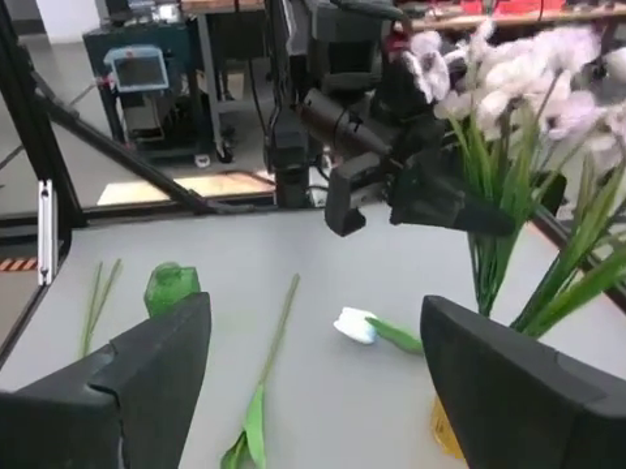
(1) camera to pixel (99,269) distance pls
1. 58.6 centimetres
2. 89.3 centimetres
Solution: 1
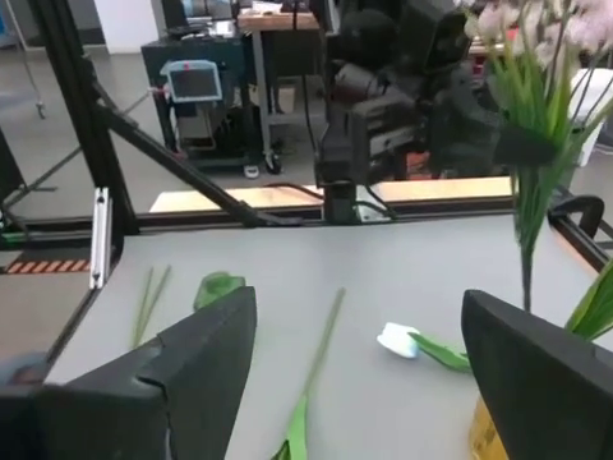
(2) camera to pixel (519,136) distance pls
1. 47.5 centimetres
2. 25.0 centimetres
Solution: 2
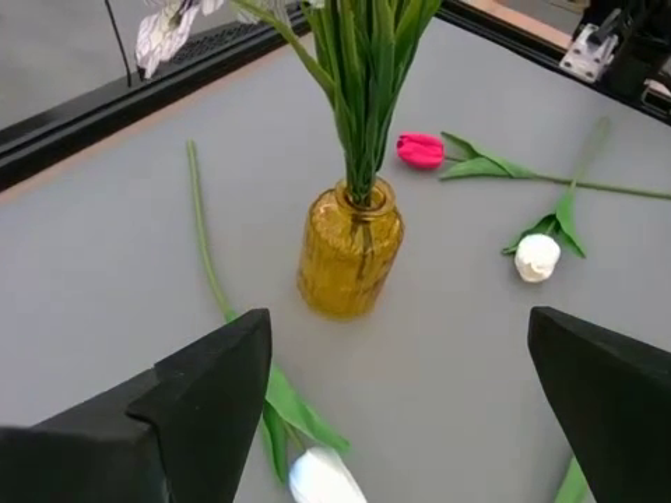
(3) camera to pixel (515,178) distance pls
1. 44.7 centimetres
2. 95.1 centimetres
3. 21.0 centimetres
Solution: 1
